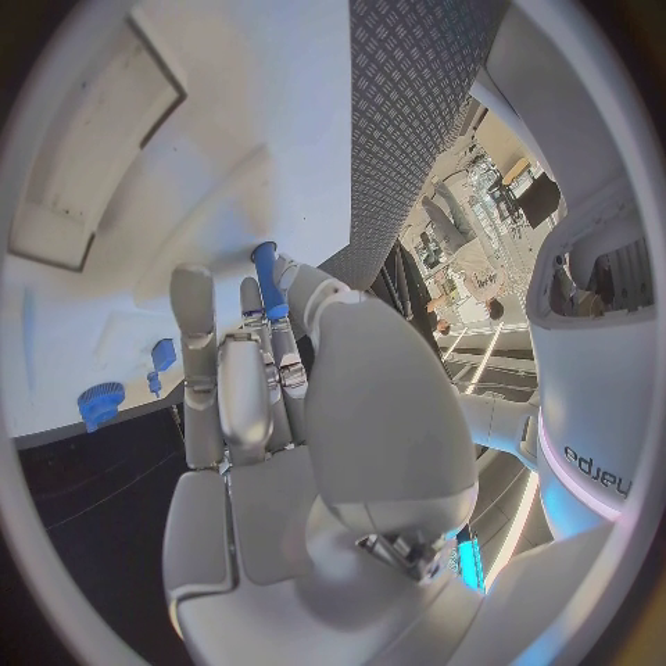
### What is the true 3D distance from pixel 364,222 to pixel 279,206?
13.0 centimetres.

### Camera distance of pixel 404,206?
21.5 centimetres.

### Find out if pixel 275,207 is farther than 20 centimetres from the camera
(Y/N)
N.

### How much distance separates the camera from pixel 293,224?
13.7 centimetres.

